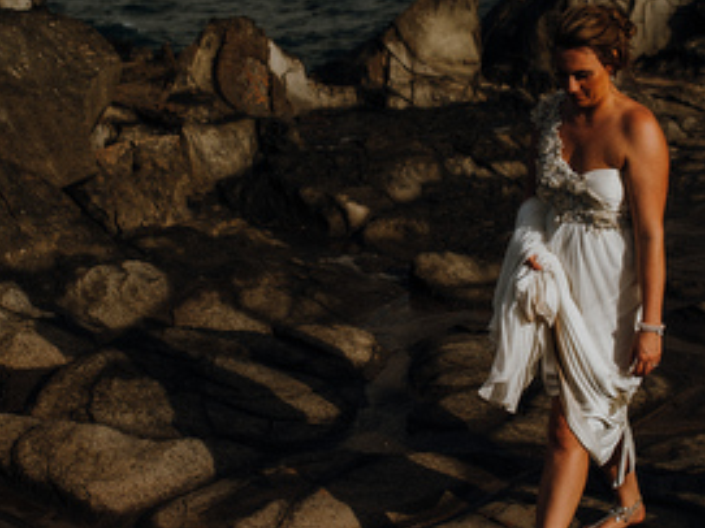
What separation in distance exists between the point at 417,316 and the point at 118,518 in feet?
8.79

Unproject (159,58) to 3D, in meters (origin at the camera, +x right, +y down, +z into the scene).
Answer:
(-1.78, -1.91, 10.59)

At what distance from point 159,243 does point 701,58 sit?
797 centimetres

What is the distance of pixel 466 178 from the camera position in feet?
29.8

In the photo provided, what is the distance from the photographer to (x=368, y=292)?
7236 mm

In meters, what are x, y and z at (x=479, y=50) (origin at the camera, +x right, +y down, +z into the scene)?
(1.42, -2.37, 12.56)

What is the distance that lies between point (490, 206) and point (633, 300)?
4.79 metres

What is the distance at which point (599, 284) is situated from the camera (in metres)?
3.87

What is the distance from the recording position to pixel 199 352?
6100mm

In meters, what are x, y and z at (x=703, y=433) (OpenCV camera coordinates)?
(1.61, 0.77, 5.24)

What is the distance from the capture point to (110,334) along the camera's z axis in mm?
6409

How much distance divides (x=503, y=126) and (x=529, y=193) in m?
6.44

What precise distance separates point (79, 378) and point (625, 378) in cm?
285

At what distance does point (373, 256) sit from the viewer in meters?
7.92

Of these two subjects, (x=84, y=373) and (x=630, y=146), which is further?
(x=84, y=373)

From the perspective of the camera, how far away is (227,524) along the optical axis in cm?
456

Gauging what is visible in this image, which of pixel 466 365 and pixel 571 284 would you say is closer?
pixel 571 284

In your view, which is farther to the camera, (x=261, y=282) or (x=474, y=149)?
(x=474, y=149)

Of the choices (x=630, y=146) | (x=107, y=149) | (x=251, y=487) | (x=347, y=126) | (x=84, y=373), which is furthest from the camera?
(x=347, y=126)

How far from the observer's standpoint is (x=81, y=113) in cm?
786

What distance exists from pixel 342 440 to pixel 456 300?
188 centimetres

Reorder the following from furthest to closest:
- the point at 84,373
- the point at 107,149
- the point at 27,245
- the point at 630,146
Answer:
the point at 107,149 > the point at 27,245 > the point at 84,373 > the point at 630,146
